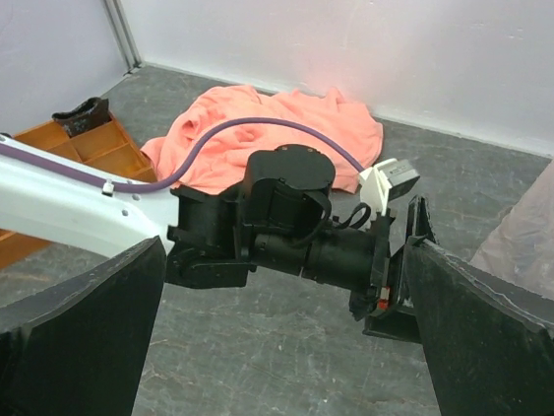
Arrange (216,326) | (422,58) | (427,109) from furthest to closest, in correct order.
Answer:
(427,109) → (422,58) → (216,326)

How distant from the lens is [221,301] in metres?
0.558

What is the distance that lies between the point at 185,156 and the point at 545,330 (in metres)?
0.700

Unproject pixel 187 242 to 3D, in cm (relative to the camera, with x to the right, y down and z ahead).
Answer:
(-7.1, 2.7, 33.9)

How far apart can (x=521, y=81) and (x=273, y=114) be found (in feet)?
1.350

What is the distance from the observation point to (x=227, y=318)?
0.539 meters

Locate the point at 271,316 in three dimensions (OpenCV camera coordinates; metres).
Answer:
(-0.007, 0.136, 0.534)

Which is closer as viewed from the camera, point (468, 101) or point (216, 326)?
point (216, 326)

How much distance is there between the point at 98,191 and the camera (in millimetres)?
321

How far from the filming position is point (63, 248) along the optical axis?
64.5 centimetres

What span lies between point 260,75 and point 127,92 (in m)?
0.297

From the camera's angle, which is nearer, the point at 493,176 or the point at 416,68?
the point at 493,176

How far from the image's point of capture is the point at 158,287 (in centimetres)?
14.4

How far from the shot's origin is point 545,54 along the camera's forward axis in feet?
1.981

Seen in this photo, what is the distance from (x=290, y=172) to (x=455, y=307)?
23.3 cm

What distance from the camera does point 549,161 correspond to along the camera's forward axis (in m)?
0.673

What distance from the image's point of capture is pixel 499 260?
26.8 cm

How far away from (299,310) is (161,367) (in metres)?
0.177

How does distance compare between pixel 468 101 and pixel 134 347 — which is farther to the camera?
pixel 468 101

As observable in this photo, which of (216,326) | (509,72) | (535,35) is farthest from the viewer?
(509,72)

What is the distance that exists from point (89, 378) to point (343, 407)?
41.5cm

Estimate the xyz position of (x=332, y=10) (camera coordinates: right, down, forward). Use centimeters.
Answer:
(9.6, -34.2, 72.6)

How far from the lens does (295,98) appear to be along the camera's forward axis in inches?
32.88
